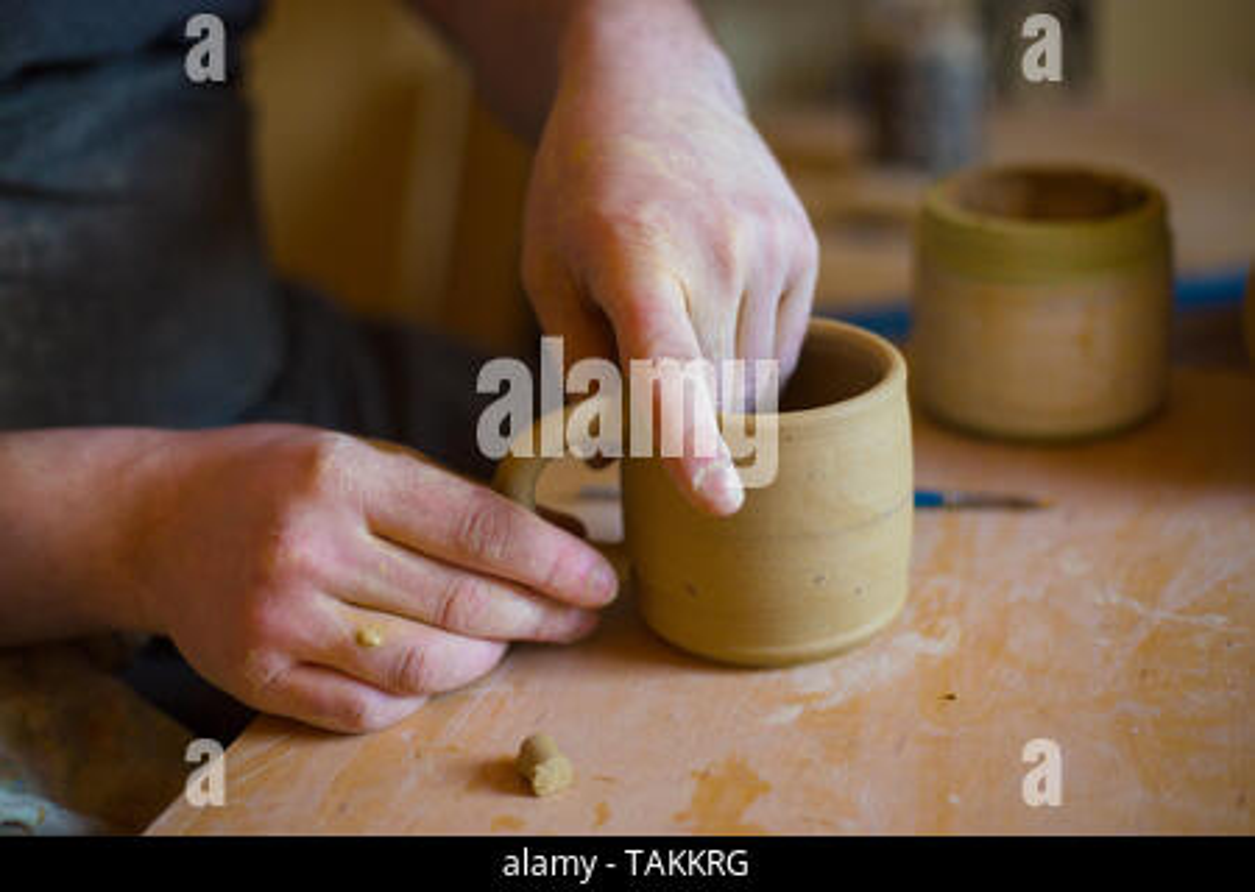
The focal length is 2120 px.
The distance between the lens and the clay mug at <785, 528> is sixty-two centimetres.
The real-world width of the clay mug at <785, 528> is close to ten centimetres.
